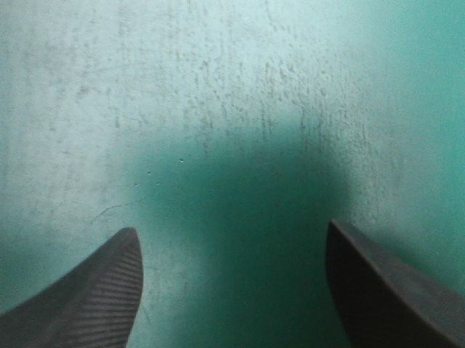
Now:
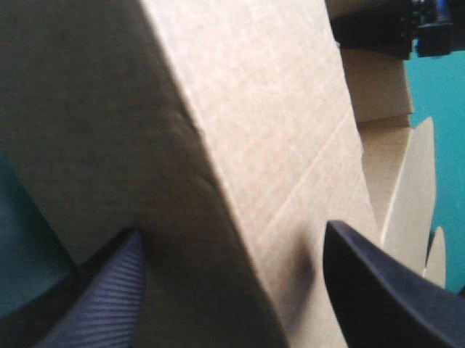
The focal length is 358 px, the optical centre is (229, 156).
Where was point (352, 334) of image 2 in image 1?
on the gripper
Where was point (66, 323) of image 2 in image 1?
on the gripper
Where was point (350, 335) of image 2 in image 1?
on the gripper
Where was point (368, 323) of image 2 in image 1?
on the gripper
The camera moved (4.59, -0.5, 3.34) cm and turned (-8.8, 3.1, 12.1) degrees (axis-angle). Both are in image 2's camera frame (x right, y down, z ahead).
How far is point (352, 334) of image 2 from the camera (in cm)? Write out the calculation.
Match in image 1: it moves with the camera, so can't triangulate
Depth ≈ 9.7 cm
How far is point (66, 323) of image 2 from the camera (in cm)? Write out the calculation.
Match in image 1: it moves with the camera, so can't triangulate
Depth ≈ 6.7 cm
